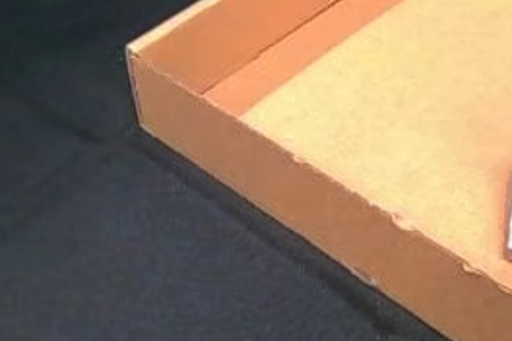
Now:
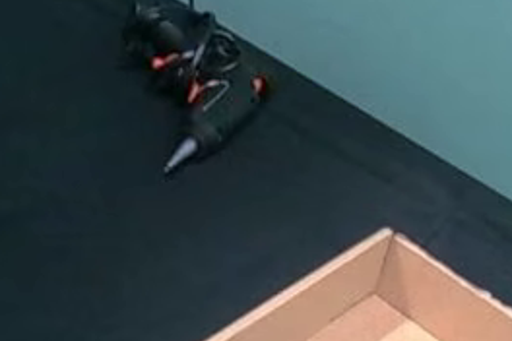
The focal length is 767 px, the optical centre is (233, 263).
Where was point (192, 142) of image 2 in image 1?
out of view
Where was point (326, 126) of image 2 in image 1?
out of view
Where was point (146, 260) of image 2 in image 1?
out of view
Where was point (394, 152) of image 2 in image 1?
out of view
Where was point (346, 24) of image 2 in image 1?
out of view
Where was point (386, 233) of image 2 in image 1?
out of view
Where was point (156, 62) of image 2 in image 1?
out of view
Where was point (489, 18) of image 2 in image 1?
out of view
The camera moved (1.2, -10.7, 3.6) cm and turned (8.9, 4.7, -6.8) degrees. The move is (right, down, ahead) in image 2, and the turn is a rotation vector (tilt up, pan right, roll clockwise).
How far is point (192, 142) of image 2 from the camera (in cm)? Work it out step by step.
In image 1: out of view, so can't triangulate
Depth ≈ 45.1 cm
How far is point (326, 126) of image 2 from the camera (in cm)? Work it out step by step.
In image 1: out of view, so can't triangulate
Depth ≈ 50.3 cm
